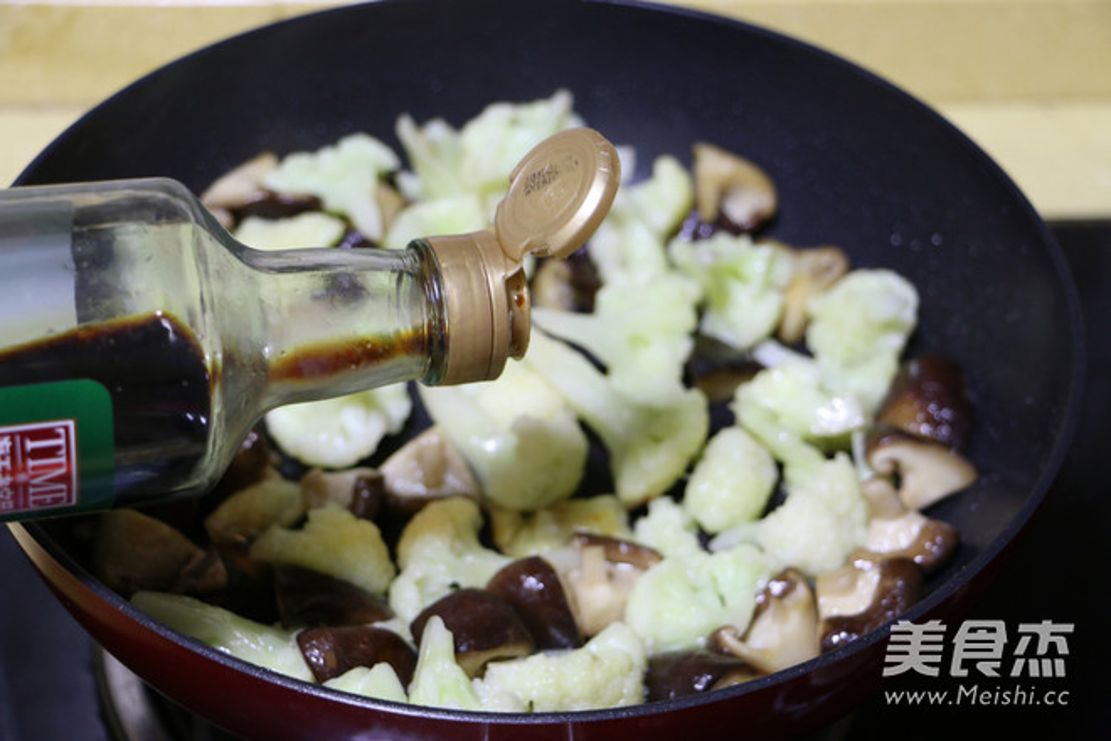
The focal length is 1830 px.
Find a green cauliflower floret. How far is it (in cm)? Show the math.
Location: (478, 149)
Opposite edges: (399, 179), (573, 111)
Apparent span = sqrt((573 - 399)^2 + (179 - 111)^2) = 187 px
Actual span ≈ 5.6 cm
Depth = focal length * actual span / apparent span = 1830 * 5.6 / 187 = 54.8 cm
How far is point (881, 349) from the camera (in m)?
0.521
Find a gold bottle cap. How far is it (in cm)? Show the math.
Location: (519, 233)
Opposite edges: (441, 384), (596, 132)
Apparent span = sqrt((596 - 441)^2 + (384 - 132)^2) = 296 px
Actual span ≈ 6.2 cm
Depth = focal length * actual span / apparent span = 1830 * 6.2 / 296 = 38.3 cm
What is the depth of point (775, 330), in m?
0.541
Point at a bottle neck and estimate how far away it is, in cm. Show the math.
Location: (342, 320)
Opposite edges: (224, 330), (441, 312)
Apparent span = sqrt((441 - 224)^2 + (330 - 312)^2) = 218 px
Actual span ≈ 4.7 cm
Depth = focal length * actual span / apparent span = 1830 * 4.7 / 218 = 39.5 cm
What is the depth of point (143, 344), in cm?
37.6
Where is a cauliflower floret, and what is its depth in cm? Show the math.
Location: (627, 421)
Opposite edges: (531, 344), (685, 469)
Apparent span = sqrt((685 - 531)^2 + (469 - 344)^2) = 198 px
Actual span ≈ 5.4 cm
Depth = focal length * actual span / apparent span = 1830 * 5.4 / 198 = 49.9 cm
